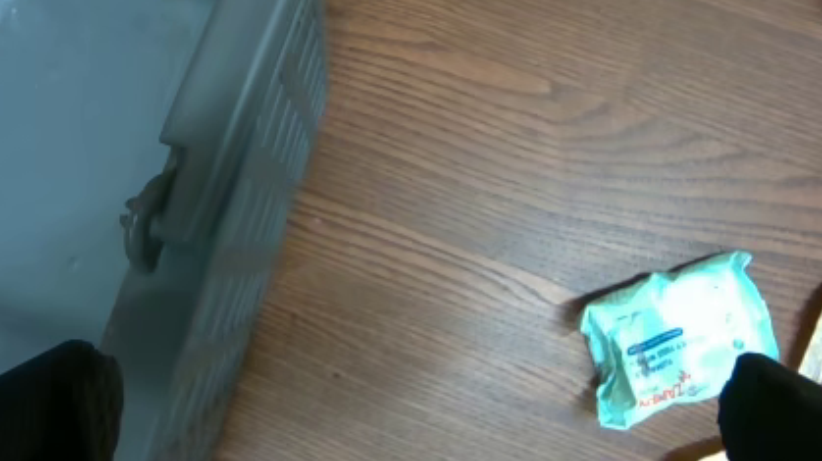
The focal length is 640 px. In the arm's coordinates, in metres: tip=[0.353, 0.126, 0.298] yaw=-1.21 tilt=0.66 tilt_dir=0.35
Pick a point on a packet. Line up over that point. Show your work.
Packet: pixel (671, 328)
Going straight down, the gripper lands at: (406, 310)
Gap right in the image ≈ 0.154 m
Gap up in the image ≈ -0.009 m
Image right, in the arm's axes = (cos(yaw), sin(yaw)) = (cos(-1.21), sin(-1.21)) = (0.353, -0.936)
Image up, in the arm's axes = (-sin(yaw), cos(yaw)) = (0.936, 0.353)
Move = gap right × image right + gap up × image up = 0.154 × (0.353, -0.936) + (-0.009) × (0.936, 0.353) = (0.046, -0.147) m
New position = tip + move = (0.353, 0.126) + (0.046, -0.147) = (0.399, -0.021) m
Distance to move = √(0.046² + (-0.147)²) = 0.154 m
Already lined up (within 0.02 m)? 0.154 ≥ 0.02, so no
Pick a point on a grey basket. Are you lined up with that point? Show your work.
Grey basket: pixel (30, 28)
Going straight down, the gripper lands at: (406, 310)
Gap right in the image ≈ -0.238 m
Gap up in the image ≈ 0.171 m
Image right, in the arm's axes = (cos(yaw), sin(yaw)) = (cos(-1.21), sin(-1.21)) = (0.353, -0.936)
Image up, in the arm's axes = (-sin(yaw), cos(yaw)) = (0.936, 0.353)
Move = gap right × image right + gap up × image up = -0.238 × (0.353, -0.936) + 0.171 × (0.936, 0.353) = (0.076, 0.283) m
New position = tip + move = (0.353, 0.126) + (0.076, 0.283) = (0.429, 0.409) m
Distance to move = √(0.076² + 0.283²) = 0.293 m
Lined up (within 0.02 m)? 0.293 ≥ 0.02, so no
